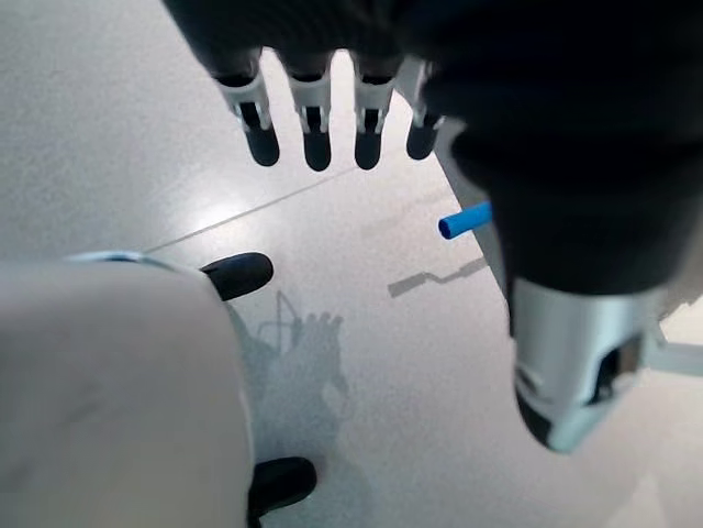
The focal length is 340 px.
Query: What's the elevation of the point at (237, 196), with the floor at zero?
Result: 0 mm
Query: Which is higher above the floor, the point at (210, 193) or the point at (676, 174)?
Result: The point at (676, 174)
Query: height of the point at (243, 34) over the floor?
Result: 549 mm
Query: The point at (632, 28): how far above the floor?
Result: 592 mm
